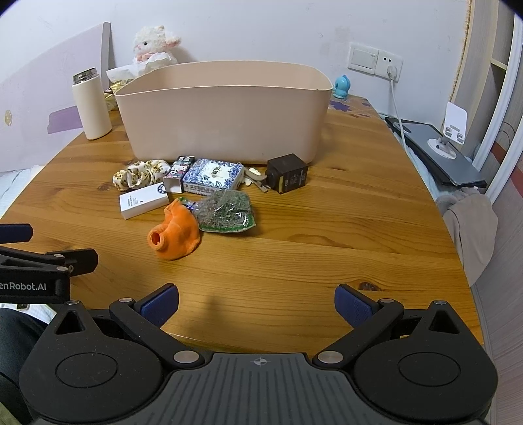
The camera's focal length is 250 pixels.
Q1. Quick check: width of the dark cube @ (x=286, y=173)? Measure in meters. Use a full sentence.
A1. To fit around the dark cube @ (x=286, y=173), the fingers should spread 0.052 m.

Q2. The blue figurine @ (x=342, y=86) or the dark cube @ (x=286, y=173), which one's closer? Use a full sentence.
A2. Out of the dark cube @ (x=286, y=173) and the blue figurine @ (x=342, y=86), closest to the camera is the dark cube.

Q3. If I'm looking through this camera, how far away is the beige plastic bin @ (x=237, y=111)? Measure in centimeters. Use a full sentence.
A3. The beige plastic bin @ (x=237, y=111) appears at a camera distance of 25.9 cm.

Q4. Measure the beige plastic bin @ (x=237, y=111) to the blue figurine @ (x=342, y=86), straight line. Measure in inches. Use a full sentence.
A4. The distance of the beige plastic bin @ (x=237, y=111) from the blue figurine @ (x=342, y=86) is about 19.0 in.

